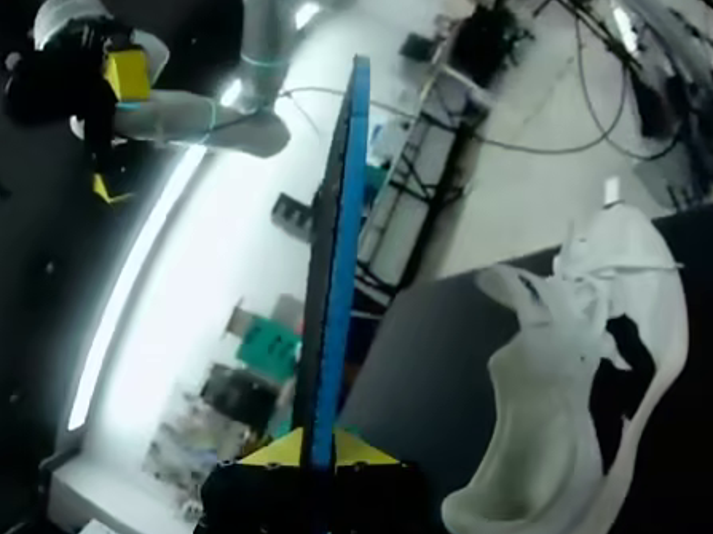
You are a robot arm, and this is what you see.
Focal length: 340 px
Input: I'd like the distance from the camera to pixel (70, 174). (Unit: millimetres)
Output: Approximately 1992 mm
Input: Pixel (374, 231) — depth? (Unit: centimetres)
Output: Approximately 339.2 cm
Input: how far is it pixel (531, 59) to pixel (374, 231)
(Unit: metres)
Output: Approximately 2.563 m
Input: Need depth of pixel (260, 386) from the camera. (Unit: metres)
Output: Approximately 2.576 m
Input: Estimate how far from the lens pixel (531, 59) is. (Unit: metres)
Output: Approximately 2.631 m
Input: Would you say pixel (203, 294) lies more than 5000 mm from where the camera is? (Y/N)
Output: N
